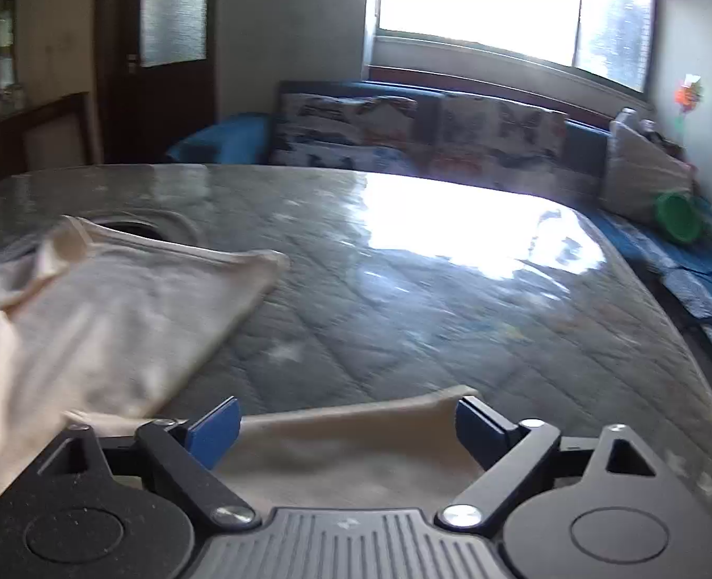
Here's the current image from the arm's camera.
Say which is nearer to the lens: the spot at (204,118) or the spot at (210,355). The spot at (210,355).
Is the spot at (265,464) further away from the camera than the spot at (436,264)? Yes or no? No.
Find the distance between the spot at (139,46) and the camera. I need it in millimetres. 1849 mm.
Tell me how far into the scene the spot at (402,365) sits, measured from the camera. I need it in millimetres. 246 mm.
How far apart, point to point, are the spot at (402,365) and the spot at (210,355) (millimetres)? 125 mm.
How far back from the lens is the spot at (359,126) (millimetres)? 1600 mm.
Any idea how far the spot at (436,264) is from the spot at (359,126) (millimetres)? 1419 mm.
